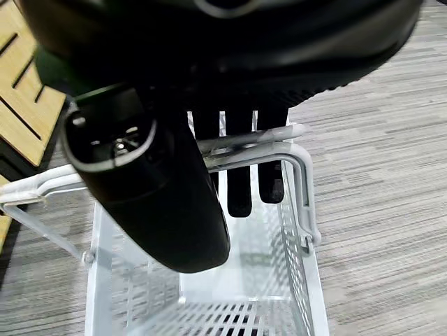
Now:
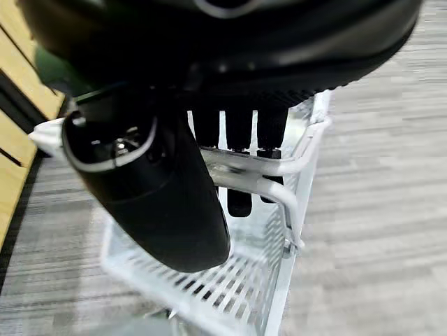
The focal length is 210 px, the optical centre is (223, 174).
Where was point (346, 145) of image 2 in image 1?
[334, 162]
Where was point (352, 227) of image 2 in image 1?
[355, 246]
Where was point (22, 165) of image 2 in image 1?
[4, 214]
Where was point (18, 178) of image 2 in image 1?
[1, 229]
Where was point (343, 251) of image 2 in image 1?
[350, 274]
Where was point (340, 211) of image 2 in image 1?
[340, 230]
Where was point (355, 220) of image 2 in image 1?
[357, 238]
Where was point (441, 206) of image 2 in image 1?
[441, 214]
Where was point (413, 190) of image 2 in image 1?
[410, 201]
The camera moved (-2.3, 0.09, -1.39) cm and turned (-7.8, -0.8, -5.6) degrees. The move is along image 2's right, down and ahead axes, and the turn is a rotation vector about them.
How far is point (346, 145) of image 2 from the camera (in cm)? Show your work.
Same point in image 1: (334, 162)
Lens distortion: small
Without the rotation = (334, 162) rotated by (7.8, 0.8, 5.6) degrees = (341, 144)
Parallax in x = 341 - 346 = -5 px, too small to triangulate
Depth: about 83.8 cm
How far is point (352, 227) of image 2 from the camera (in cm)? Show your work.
Same point in image 1: (355, 246)
Lens distortion: small
Without the rotation = (355, 246) rotated by (7.8, 0.8, 5.6) degrees = (348, 228)
Parallax in x = 348 - 352 = -4 px, too small to triangulate
Depth: about 66.5 cm
